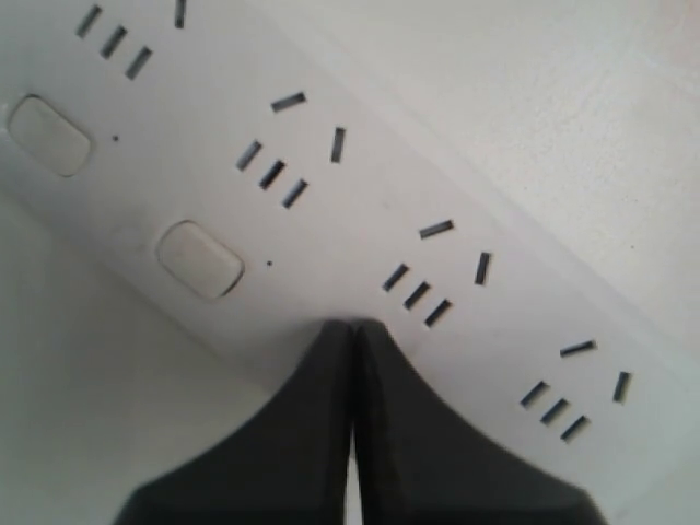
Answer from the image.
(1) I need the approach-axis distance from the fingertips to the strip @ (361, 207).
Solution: 1.4 cm
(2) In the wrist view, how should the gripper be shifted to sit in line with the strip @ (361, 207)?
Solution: 0.2 cm right / 3.8 cm up
